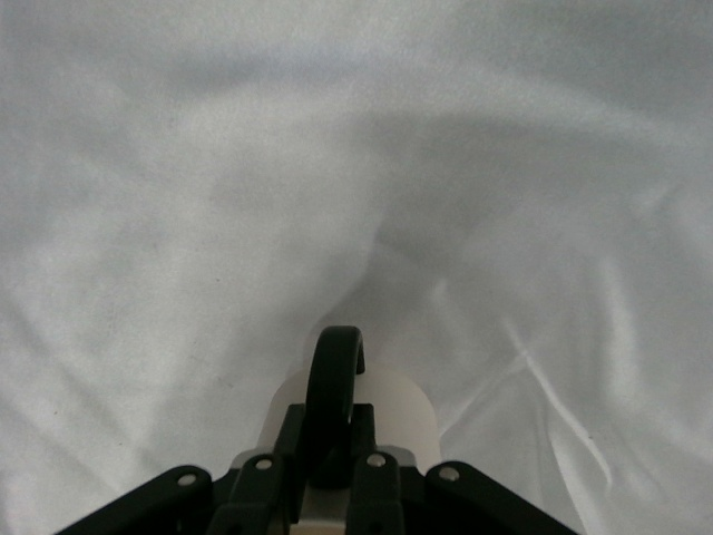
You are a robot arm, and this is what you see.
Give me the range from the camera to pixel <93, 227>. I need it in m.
The camera is 0.216 m from pixel <93, 227>.
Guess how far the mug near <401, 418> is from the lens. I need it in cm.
Somewhere near 17.5 cm.
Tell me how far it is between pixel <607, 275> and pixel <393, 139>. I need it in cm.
Best guess: 12.1 cm.
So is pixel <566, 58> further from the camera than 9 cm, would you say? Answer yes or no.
Yes
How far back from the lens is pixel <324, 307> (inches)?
Estimated at 8.9 in.
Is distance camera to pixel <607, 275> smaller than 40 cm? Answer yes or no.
Yes
